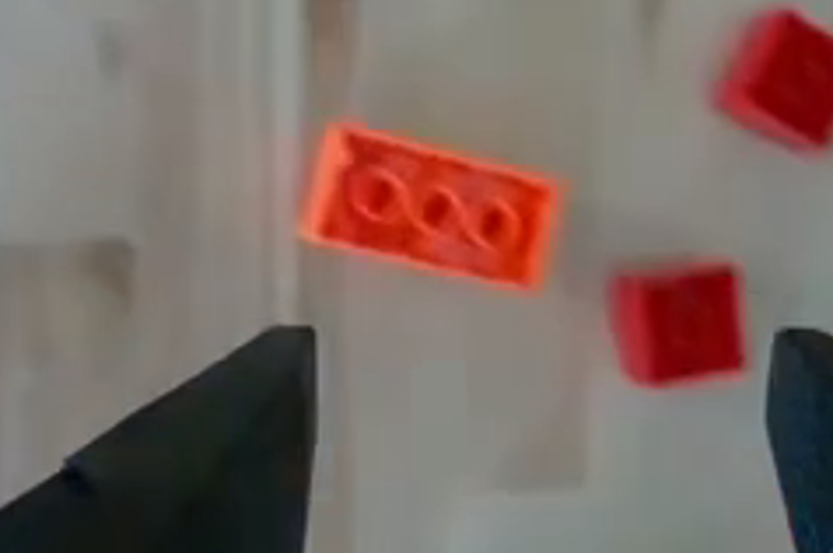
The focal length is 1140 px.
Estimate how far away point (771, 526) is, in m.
0.36
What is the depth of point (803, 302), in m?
0.36
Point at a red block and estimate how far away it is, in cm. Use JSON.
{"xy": [796, 71], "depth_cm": 33.6}
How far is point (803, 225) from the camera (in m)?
0.36
